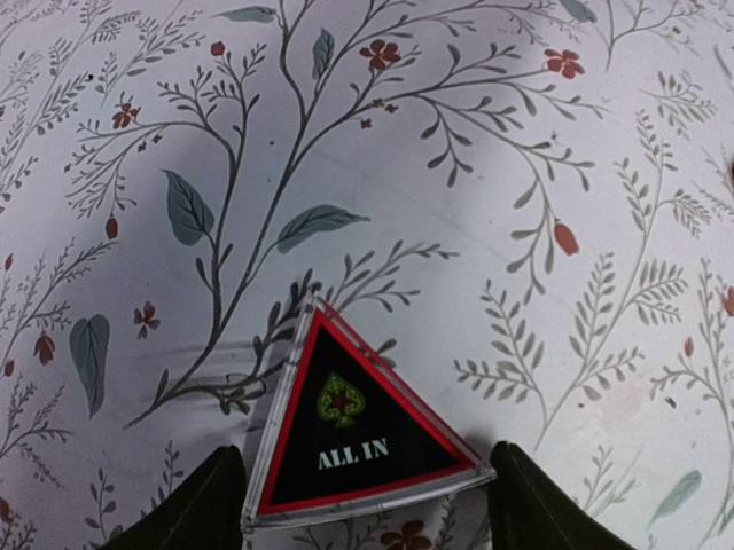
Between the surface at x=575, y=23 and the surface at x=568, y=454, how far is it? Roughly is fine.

About 18 centimeters.

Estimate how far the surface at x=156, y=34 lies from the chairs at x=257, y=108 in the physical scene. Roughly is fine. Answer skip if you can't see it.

skip

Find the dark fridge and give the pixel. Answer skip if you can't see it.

skip

